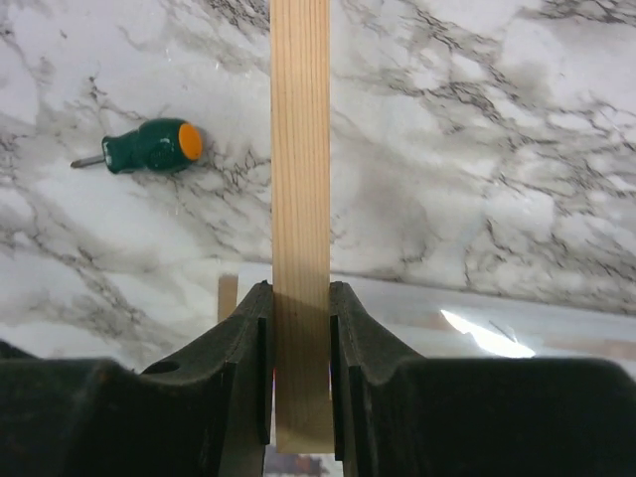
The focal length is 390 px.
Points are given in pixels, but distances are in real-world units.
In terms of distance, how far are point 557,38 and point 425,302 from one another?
17.2 cm

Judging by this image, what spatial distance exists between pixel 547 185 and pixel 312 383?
0.616 feet

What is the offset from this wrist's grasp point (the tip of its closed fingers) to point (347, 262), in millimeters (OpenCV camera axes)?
(24, -5, 110)

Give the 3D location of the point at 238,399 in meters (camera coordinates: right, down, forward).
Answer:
(-0.016, 0.032, 0.078)

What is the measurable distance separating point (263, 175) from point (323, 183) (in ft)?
0.425

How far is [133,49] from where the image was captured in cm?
25.1

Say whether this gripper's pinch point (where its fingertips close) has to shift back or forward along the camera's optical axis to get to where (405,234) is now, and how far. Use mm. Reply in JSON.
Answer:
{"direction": "forward", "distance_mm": 101}

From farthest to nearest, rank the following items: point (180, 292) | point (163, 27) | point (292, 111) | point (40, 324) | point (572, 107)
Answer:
point (40, 324) → point (180, 292) → point (163, 27) → point (572, 107) → point (292, 111)

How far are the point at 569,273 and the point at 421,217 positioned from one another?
9.8 centimetres

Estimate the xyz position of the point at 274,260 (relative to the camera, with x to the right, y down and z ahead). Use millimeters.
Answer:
(-16, 7, 136)

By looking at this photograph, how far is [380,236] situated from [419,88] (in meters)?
0.093

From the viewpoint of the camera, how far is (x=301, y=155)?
13.2cm

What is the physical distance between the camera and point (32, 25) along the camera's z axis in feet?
0.843

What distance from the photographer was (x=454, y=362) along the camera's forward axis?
0.111 ft

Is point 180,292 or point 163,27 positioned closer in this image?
point 163,27

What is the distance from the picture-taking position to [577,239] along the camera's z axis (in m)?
0.237

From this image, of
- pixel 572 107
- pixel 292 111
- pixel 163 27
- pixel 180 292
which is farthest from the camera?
pixel 180 292

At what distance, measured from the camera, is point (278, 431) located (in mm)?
141

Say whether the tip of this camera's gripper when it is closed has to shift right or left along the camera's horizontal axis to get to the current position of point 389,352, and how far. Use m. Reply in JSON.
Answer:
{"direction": "right", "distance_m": 0.020}

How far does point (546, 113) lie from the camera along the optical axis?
0.226m

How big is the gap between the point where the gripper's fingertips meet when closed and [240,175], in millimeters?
133

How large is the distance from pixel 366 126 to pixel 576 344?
0.191m

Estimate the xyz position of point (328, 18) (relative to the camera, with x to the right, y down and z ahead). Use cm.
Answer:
(0.3, -7.5, 13.0)

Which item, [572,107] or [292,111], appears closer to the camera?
[292,111]

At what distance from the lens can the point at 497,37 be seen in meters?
0.222

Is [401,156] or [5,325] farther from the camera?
[5,325]

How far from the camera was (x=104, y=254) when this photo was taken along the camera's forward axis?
11.12 inches
